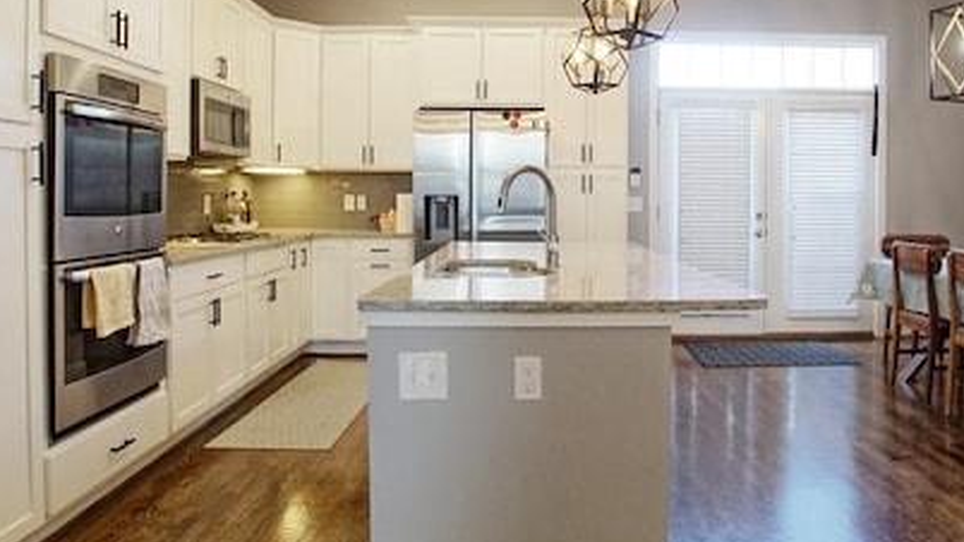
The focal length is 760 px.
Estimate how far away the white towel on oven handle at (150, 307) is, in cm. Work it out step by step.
Edge pixels: (150, 258), (150, 346)
Real size ≈ 34.5 cm
Size in pixels = 346 − 258 = 88 px
Depth = focal length × real size / size in pixels = 760 × 34.5 / 88 = 298.0 cm
